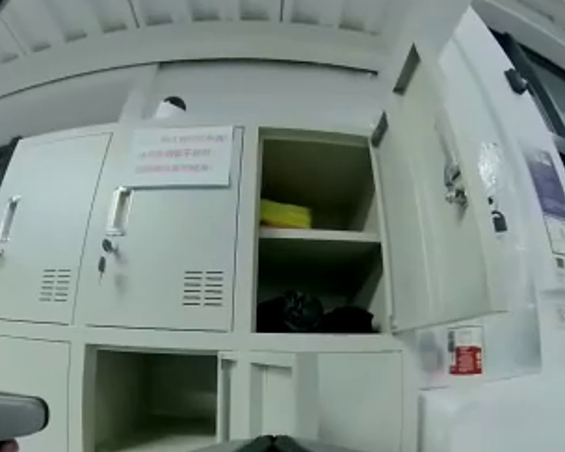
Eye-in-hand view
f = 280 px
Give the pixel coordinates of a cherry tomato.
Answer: No cherry tomato visible
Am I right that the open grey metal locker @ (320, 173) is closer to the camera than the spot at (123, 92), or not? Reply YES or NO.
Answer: YES
